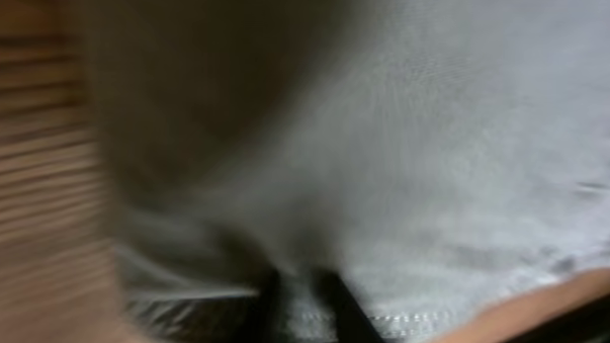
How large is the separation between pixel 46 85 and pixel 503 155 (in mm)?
166

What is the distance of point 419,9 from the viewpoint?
94 mm

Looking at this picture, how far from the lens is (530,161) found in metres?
0.15

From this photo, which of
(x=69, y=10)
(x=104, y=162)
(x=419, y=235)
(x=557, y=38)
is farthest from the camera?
(x=419, y=235)

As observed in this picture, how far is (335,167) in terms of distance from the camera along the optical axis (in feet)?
0.39

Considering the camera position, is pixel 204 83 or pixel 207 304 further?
pixel 207 304

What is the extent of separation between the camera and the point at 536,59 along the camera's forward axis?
0.12 m

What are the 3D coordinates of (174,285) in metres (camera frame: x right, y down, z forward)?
(-0.050, 0.044, 0.127)

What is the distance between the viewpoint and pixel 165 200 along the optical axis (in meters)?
0.11

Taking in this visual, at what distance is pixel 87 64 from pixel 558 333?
1.444 feet

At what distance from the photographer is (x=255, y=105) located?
0.317 feet

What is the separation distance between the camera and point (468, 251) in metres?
0.18

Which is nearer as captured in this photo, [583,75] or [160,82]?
[160,82]

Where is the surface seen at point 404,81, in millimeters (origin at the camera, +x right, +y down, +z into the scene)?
(32, -29, 107)

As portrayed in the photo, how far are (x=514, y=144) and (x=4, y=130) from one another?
0.18 metres

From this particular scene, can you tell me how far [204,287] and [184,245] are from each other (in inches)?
0.96

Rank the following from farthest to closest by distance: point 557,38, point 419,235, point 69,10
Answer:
1. point 419,235
2. point 557,38
3. point 69,10

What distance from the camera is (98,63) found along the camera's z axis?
0.260ft

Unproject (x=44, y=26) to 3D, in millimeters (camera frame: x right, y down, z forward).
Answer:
(-57, -32, 72)

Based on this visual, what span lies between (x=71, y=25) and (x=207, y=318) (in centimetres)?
11.6

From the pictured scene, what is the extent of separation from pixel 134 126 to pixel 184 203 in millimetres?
30

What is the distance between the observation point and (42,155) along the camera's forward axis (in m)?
0.09

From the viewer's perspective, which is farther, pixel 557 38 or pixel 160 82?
pixel 557 38
